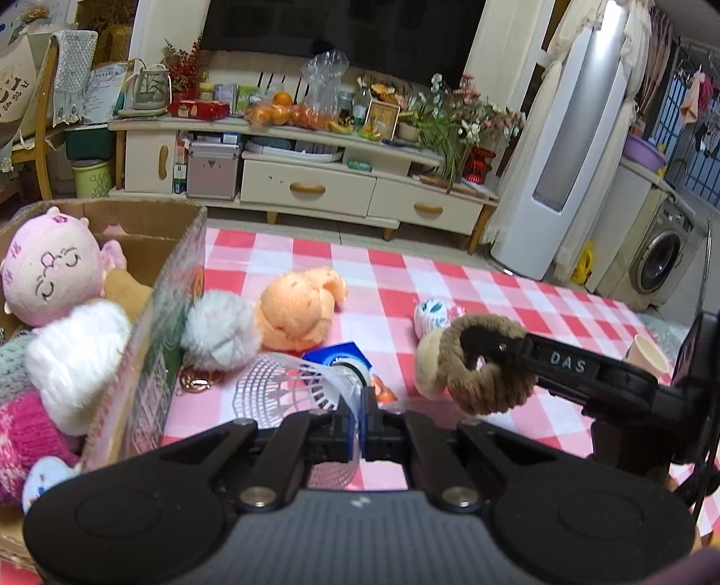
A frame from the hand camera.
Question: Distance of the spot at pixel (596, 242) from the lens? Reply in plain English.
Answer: In this image, the depth of the spot at pixel (596, 242) is roughly 1.604 m.

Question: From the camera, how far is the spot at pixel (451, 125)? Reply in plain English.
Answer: The camera is separated from the spot at pixel (451, 125) by 1.300 m.

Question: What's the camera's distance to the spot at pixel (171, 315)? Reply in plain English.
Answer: The spot at pixel (171, 315) is at a depth of 0.201 m.

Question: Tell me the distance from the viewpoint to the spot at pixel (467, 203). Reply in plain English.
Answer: Along the camera's viewing axis, the spot at pixel (467, 203) is 1.390 m out.

